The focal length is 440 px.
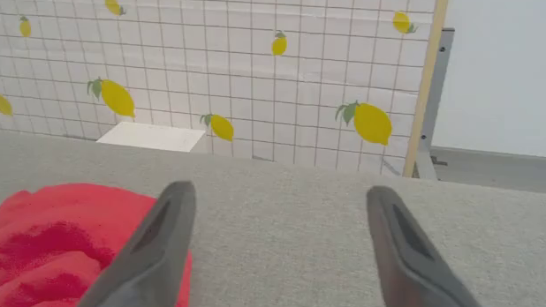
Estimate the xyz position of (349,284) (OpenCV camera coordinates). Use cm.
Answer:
(5.1, 8.7, 29.0)

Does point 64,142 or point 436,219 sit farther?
point 64,142

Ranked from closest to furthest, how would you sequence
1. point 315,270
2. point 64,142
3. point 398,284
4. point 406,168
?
point 398,284, point 315,270, point 64,142, point 406,168

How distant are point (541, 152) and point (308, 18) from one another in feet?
2.152

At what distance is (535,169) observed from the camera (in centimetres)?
107.2

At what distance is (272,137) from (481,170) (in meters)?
0.540

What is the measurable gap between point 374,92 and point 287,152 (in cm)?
23.5

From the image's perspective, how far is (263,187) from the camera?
405mm

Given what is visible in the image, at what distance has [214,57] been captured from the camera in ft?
3.051

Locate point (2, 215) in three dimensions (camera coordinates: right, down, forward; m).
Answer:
(-0.168, 0.039, 0.265)

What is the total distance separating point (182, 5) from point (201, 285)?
28.91 inches

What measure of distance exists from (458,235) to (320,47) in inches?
23.50

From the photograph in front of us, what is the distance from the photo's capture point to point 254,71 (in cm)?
92.3

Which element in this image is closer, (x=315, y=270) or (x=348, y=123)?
(x=315, y=270)

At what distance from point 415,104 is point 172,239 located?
2.804ft

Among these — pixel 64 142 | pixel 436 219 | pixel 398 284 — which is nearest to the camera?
pixel 398 284

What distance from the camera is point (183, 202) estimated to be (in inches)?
3.88

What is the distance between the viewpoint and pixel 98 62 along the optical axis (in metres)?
0.993

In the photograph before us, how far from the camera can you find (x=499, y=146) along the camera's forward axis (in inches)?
41.83

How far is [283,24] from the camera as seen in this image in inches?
34.10

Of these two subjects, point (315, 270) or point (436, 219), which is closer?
point (315, 270)

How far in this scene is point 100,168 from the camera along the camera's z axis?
0.429 metres

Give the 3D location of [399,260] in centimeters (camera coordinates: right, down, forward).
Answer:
(2.4, 2.1, 8.3)
